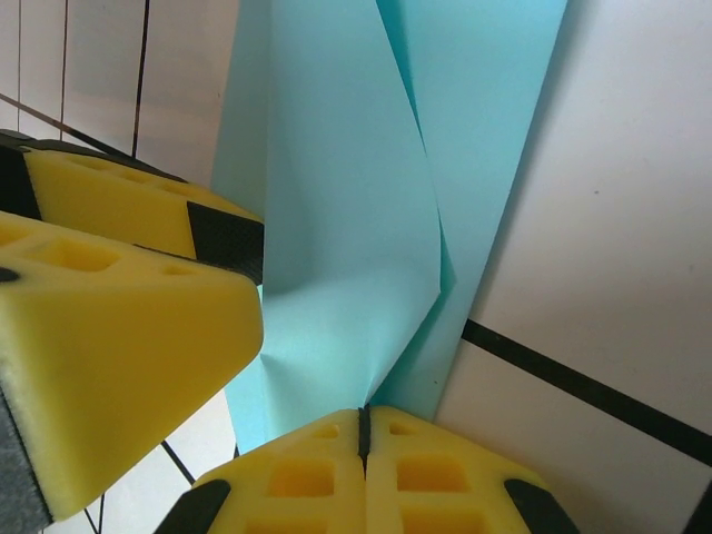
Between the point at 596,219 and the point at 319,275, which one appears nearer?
the point at 596,219

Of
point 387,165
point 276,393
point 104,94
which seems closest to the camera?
point 387,165

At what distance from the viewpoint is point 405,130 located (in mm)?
84

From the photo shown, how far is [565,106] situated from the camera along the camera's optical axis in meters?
0.07

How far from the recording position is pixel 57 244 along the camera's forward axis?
0.222 feet

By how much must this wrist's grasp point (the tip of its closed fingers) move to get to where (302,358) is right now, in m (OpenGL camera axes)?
(-0.015, 0.013, -0.014)

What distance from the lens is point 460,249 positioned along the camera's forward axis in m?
0.08

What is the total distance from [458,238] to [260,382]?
71mm

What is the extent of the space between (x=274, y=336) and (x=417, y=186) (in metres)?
0.05

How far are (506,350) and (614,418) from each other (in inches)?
0.75

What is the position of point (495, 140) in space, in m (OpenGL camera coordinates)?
(0.024, 0.023, -0.076)

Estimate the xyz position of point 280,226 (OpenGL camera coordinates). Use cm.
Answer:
(-1.8, 1.1, -10.6)

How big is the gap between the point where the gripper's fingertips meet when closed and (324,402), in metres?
0.01

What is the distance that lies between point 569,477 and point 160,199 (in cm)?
10.5

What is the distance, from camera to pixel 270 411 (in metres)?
0.12

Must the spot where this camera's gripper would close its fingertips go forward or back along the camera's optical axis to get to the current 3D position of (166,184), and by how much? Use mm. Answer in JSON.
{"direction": "forward", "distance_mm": 29}

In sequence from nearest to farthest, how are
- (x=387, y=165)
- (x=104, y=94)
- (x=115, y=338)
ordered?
1. (x=115, y=338)
2. (x=387, y=165)
3. (x=104, y=94)

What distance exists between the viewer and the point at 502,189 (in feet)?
0.25

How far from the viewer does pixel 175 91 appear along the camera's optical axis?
152 mm

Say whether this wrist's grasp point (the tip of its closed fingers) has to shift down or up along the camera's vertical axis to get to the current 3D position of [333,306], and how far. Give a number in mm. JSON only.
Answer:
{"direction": "up", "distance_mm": 27}

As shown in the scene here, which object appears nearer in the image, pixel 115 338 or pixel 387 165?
pixel 115 338

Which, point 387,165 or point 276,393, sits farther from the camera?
point 276,393

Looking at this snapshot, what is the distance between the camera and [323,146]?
96mm

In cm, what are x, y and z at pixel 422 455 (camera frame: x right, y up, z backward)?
(1.1, -3.0, -7.0)

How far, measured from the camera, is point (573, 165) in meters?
0.07

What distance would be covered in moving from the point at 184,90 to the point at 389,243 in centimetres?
10.5
